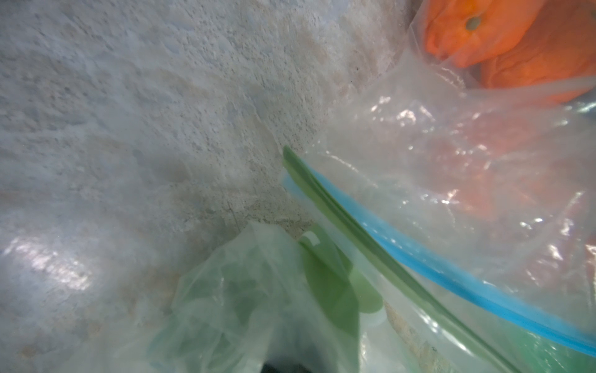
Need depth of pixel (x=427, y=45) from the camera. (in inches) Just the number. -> 6.3
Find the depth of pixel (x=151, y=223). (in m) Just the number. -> 0.096
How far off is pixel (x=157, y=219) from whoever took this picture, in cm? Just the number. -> 9.7
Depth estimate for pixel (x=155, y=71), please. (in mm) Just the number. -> 94
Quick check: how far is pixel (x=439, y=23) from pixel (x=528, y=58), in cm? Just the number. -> 7.0
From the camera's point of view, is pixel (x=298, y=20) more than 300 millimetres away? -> nope
